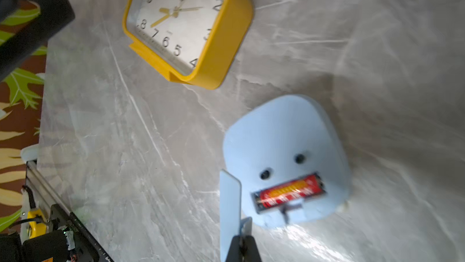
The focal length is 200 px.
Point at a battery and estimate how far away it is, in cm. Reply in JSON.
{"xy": [304, 187], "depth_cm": 14.2}
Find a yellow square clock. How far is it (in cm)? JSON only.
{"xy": [187, 18], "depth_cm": 20.7}
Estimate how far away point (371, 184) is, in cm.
15.3
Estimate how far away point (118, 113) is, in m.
0.32
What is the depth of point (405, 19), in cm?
14.2
